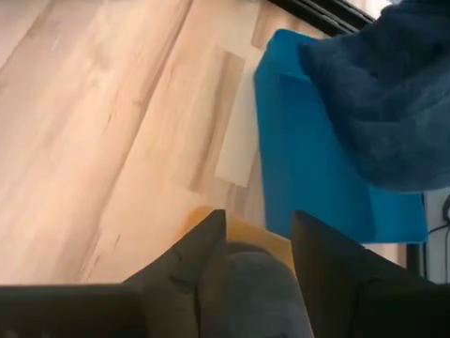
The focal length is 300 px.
Operator: What translation of the gripper, in its own frame, lands the fingertips on the dark grey hat?
Robot: 14.7 cm to the right, 3.4 cm up and 18.3 cm forward
Operator: so is the blue bin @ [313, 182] left of the tool tip or what
Robot: No
Operator: How much farther forward along the gripper's axis is the blue bin than the fingertips?
Robot: Approximately 26.8 cm
